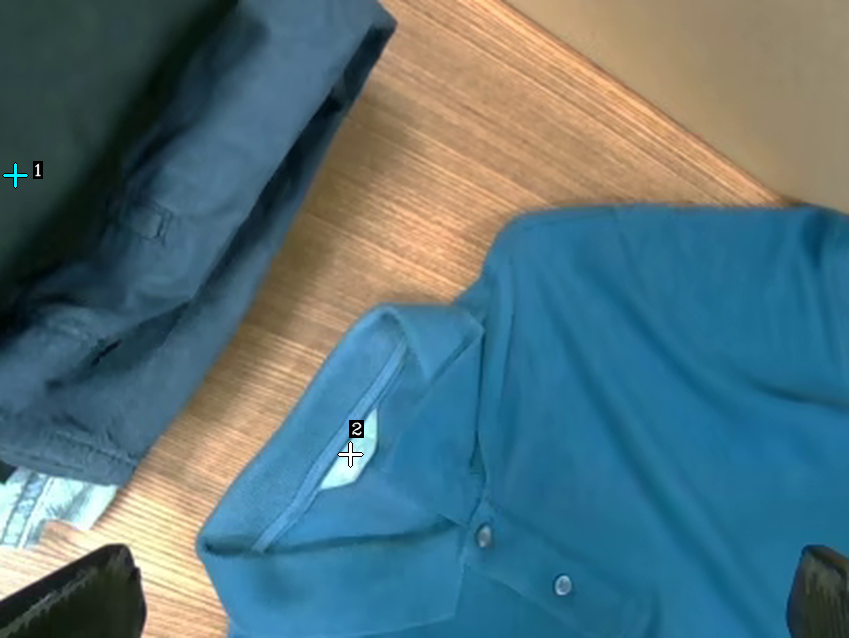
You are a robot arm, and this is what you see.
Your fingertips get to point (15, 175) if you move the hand 14.3 centimetres left, 2.7 centimetres up and 14.1 centimetres forward.
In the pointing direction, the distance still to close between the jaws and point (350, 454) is 22.5 centimetres.
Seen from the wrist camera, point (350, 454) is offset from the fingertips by 6.4 centimetres left.
